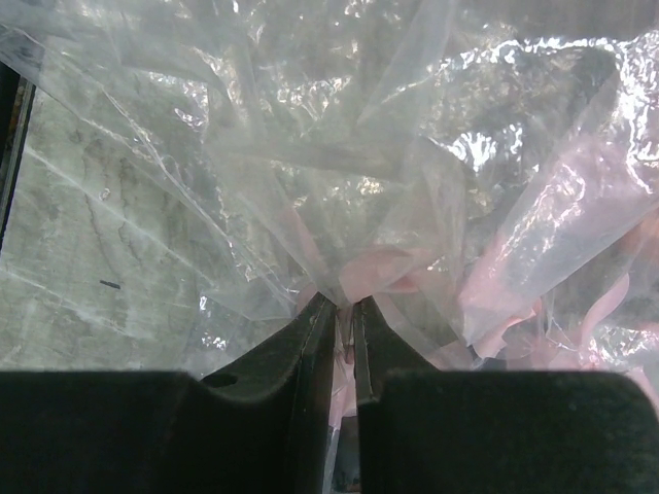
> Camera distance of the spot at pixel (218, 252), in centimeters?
16.3 cm.
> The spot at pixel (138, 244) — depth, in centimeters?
15.9 cm.
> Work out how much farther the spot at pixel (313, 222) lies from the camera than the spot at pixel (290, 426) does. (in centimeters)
10.1 cm.
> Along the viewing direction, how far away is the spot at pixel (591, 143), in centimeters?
10.2 cm.
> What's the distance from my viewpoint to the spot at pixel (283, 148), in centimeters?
15.5 cm.
